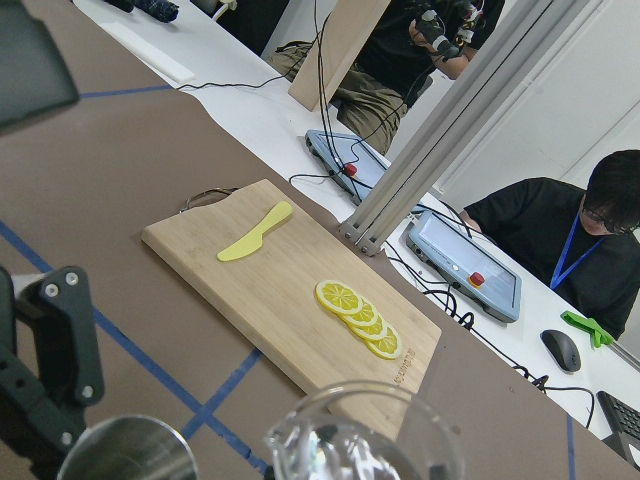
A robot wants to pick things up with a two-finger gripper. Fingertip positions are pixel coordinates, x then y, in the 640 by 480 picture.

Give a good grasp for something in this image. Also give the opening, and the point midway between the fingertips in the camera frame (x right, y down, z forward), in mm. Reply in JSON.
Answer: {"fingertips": [[368, 376], [377, 411]], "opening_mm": 39, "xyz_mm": [52, 158, 470]}

